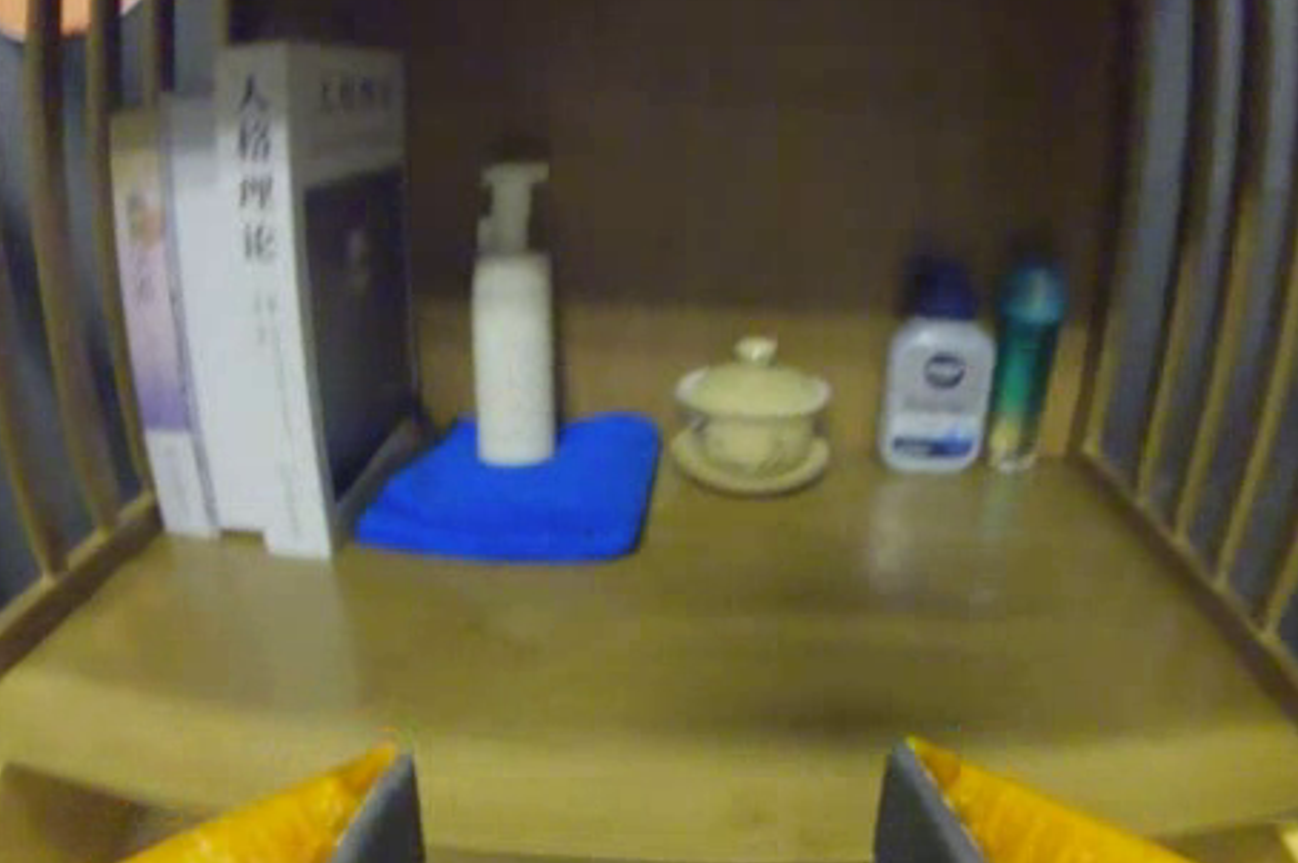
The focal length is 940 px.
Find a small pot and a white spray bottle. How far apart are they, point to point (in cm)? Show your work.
Small pot: pixel (747, 398), depth ≈ 49.3 cm
White spray bottle: pixel (518, 427), depth ≈ 51.9 cm
Difference in the image plane ≈ 12.6 cm
Depth difference = 51.9 - 49.3 = 2.6 cm
Distance = √(difference in the image plane² + depth difference²) = √(12.6² + 2.6²) = 12.9 cm
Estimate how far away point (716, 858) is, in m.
0.261
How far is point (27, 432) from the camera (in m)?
0.331
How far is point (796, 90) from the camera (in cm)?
49.5
